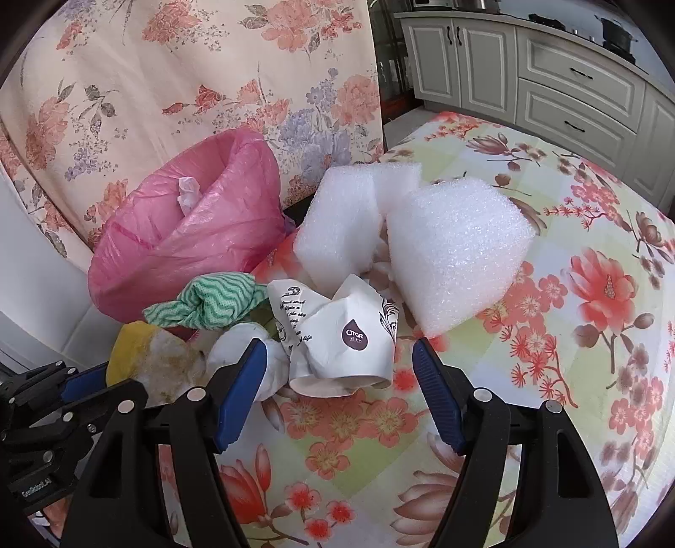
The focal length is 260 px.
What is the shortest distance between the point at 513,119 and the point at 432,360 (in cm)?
169.0

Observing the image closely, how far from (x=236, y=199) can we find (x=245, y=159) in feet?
0.131

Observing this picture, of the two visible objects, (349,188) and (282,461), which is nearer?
(282,461)

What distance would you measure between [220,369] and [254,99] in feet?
1.340

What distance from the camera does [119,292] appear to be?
0.153 meters

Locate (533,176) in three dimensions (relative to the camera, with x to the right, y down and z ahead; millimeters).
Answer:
(194, -102, 191)

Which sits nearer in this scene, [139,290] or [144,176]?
[139,290]

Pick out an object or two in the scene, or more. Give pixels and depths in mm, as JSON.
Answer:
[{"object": "desk", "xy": [549, 380], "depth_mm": 108}, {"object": "crumpled paper cup", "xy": [350, 337], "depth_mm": 112}]

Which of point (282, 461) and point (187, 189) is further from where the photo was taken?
point (187, 189)

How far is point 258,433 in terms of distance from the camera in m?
0.142

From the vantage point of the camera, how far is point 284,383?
142 millimetres

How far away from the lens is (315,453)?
128mm

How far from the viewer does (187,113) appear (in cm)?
28.4

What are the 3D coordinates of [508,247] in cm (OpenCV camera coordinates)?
(7.4, -1.4, 9.5)

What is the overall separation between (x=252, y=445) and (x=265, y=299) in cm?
10.1

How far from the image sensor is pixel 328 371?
104mm

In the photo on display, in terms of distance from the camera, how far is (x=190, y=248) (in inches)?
6.53

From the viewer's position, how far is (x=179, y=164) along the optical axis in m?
0.291
